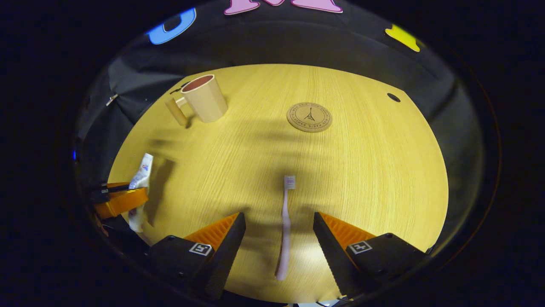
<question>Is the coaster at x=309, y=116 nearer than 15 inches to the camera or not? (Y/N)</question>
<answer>Y</answer>
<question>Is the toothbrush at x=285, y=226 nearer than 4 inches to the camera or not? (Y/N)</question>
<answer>N</answer>
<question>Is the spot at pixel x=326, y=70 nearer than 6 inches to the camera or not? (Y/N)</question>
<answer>N</answer>
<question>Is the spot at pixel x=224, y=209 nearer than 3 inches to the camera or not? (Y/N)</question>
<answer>N</answer>
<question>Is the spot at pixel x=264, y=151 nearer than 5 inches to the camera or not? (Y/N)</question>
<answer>N</answer>
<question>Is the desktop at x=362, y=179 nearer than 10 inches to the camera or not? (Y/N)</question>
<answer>Y</answer>
